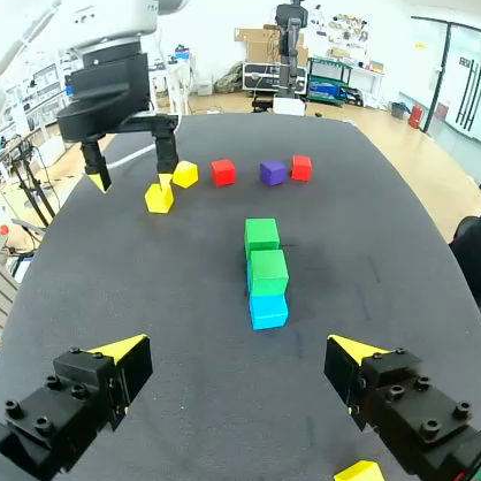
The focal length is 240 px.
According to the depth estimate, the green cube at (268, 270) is 8.0 inches from the camera.
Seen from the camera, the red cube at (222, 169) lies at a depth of 14.0 inches.
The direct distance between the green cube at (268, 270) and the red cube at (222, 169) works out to 8.6 inches.
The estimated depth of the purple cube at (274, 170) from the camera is 14.0 inches.
